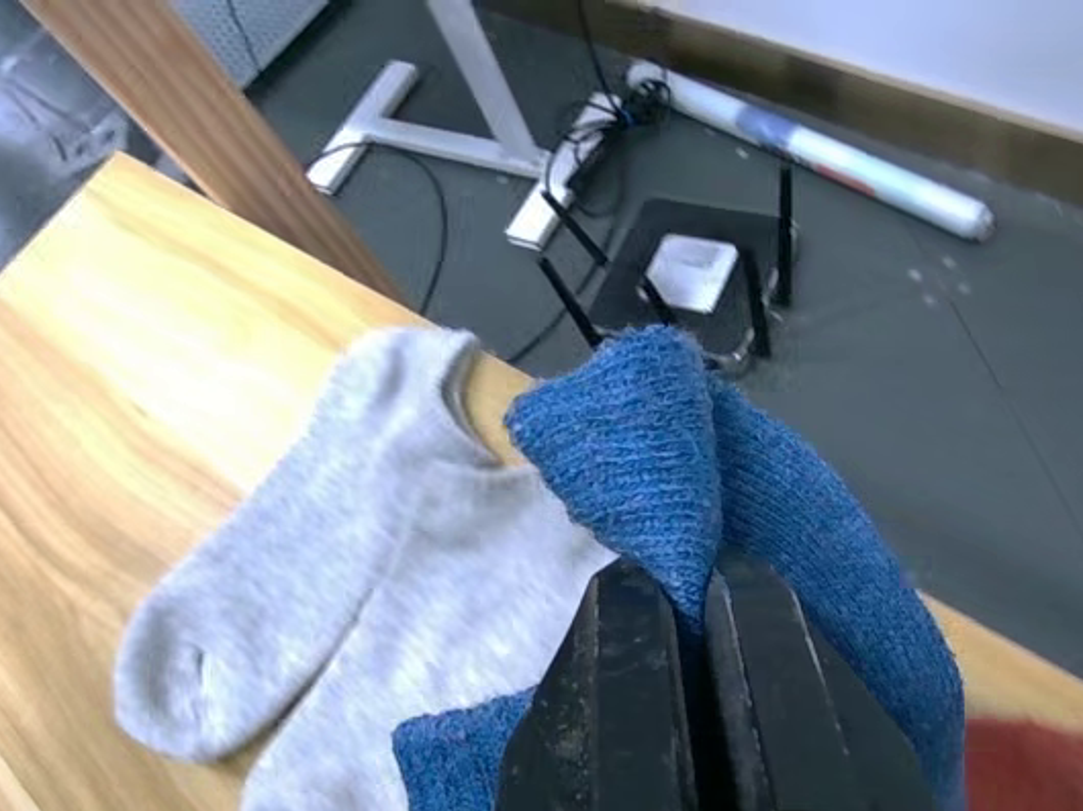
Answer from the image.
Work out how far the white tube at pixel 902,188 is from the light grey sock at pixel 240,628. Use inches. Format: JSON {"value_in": 39.2}
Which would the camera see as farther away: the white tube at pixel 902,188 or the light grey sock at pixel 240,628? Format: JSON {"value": "white tube"}
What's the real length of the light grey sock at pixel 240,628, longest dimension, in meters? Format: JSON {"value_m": 0.188}
